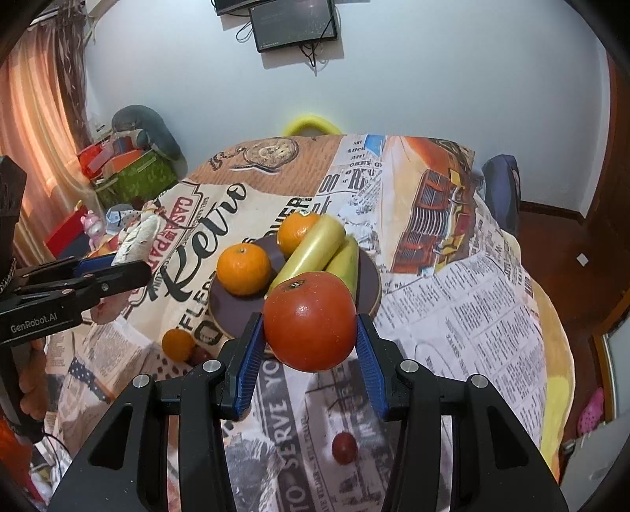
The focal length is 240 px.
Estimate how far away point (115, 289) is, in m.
0.119
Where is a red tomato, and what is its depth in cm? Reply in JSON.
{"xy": [309, 313], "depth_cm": 9.9}
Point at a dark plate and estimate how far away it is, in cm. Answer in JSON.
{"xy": [230, 312], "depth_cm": 25.3}
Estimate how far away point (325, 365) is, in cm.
10.2
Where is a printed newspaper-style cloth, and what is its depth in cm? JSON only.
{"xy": [460, 306], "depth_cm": 21.9}
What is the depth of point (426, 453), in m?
0.040
